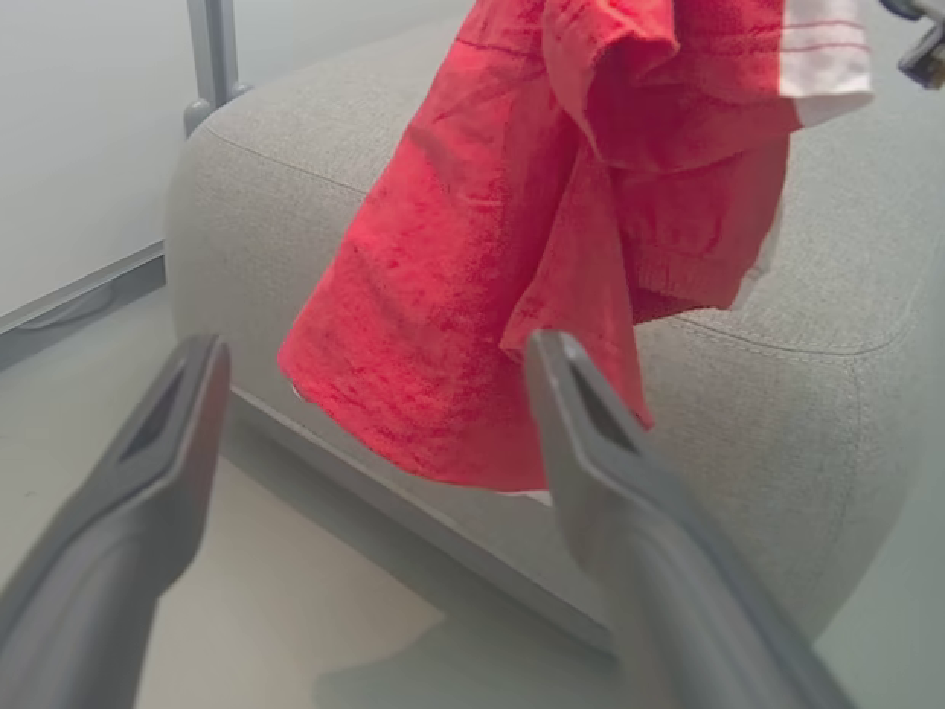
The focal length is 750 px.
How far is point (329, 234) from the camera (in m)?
0.51
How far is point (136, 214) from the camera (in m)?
0.91
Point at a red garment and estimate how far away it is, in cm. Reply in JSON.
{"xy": [569, 205], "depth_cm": 20.8}
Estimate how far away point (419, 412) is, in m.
0.24
